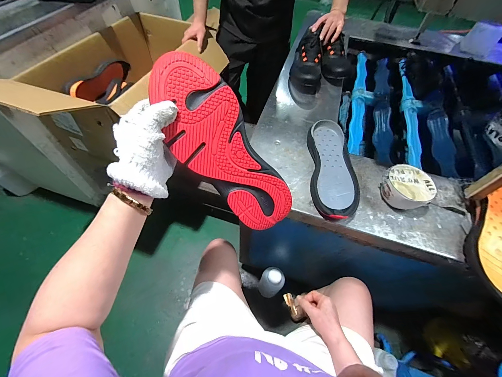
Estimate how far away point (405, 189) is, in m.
0.50
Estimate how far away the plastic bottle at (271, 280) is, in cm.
96.9
